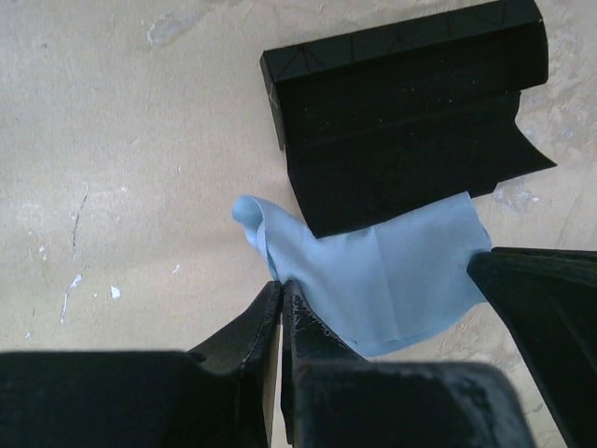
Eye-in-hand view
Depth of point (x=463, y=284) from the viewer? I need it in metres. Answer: 0.157
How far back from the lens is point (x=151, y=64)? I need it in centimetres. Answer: 19.8
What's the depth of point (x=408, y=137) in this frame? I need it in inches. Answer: 8.9
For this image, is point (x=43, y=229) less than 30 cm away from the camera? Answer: Yes.
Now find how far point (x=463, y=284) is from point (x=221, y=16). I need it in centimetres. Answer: 18.9
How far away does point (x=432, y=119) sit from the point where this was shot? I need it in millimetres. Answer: 228
